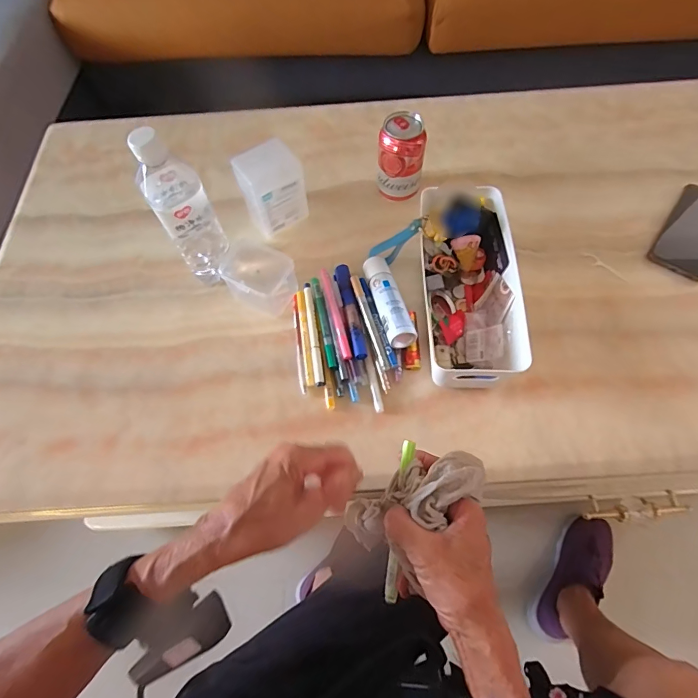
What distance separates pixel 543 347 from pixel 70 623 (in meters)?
0.516

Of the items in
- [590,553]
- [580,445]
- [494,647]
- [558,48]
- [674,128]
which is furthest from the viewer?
[558,48]

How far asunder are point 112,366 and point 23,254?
261 mm

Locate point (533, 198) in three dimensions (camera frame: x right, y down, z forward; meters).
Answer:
(0.285, -0.233, 0.630)

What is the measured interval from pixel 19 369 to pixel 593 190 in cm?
85.5

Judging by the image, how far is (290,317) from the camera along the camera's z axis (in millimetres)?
542

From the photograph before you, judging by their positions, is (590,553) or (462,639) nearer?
(462,639)

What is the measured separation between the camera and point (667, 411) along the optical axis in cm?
47.5

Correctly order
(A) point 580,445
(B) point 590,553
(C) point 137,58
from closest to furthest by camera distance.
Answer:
(A) point 580,445 → (B) point 590,553 → (C) point 137,58

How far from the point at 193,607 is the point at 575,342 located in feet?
1.599

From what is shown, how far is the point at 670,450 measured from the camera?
459 mm

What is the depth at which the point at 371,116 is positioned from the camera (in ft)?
2.311

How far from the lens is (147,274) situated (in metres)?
0.586

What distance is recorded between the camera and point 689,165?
632 mm

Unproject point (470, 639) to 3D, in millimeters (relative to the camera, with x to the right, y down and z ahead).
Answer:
(84, 201, 282)

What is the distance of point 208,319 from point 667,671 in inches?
24.19

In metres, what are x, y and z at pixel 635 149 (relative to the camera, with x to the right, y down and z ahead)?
(0.464, -0.323, 0.659)

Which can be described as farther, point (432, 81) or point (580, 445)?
point (432, 81)

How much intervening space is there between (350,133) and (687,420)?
2.080 feet

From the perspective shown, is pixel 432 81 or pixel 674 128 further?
pixel 432 81

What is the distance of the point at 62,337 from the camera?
21.17 inches

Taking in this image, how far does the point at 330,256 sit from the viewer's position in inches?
23.24

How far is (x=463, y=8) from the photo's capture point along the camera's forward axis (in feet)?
3.322
